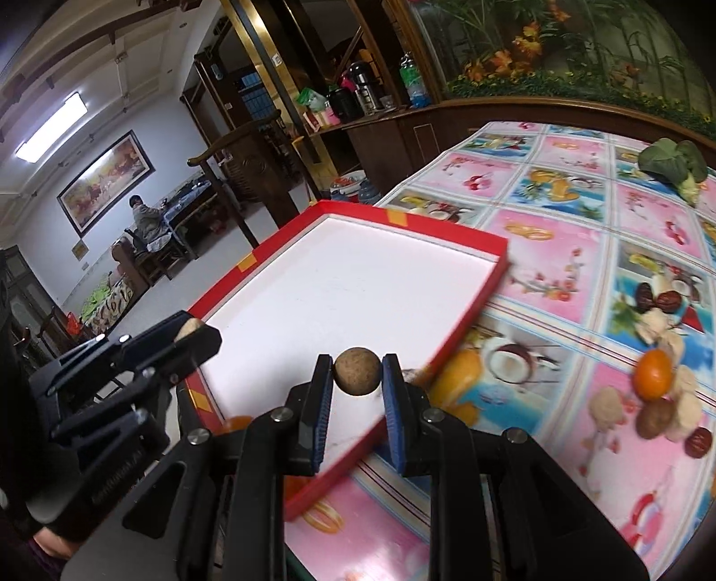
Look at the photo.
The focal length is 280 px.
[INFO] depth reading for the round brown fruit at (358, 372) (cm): 10.9
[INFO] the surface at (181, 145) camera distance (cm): 360.7
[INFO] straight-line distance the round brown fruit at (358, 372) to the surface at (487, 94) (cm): 141.6
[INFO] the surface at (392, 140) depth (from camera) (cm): 133.4
